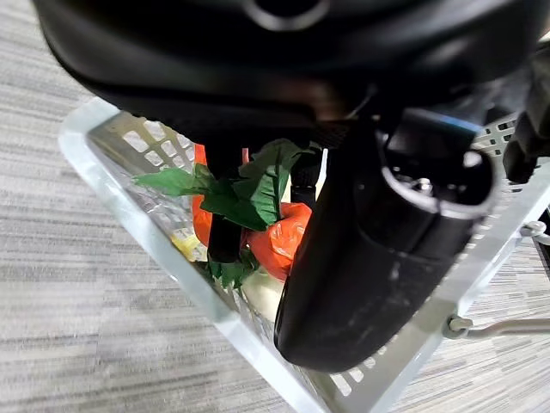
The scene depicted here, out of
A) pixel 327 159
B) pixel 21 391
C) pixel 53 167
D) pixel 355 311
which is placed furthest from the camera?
pixel 53 167

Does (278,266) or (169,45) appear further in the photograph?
(278,266)

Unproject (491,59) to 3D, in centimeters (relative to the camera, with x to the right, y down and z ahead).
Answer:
(3.3, -2.6, 4.3)

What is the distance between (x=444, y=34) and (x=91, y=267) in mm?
689

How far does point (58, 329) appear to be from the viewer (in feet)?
1.621

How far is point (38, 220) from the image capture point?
1.765ft

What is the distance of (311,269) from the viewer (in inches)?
2.90

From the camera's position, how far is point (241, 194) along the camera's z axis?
140mm

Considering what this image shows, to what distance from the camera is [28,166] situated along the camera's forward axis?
562mm

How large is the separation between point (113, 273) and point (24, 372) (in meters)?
0.211

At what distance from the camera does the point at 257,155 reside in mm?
124

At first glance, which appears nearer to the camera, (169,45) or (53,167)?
(169,45)

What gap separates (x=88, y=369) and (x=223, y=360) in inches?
10.12

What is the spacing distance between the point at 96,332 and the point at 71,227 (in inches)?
8.97

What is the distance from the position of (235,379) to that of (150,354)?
193mm

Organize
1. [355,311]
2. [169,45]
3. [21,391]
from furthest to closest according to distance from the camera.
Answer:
[21,391] > [355,311] > [169,45]

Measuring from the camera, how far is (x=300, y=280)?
79 mm

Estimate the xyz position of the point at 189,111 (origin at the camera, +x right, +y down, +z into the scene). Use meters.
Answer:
(-0.023, -0.024, 0.059)

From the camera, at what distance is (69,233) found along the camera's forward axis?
55.6cm

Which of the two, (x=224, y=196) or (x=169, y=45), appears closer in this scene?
(x=169, y=45)

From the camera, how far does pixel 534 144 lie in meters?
0.140

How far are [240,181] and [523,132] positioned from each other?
0.155 meters

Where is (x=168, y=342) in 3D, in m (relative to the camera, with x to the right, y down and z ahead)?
(-0.260, 0.273, 0.567)
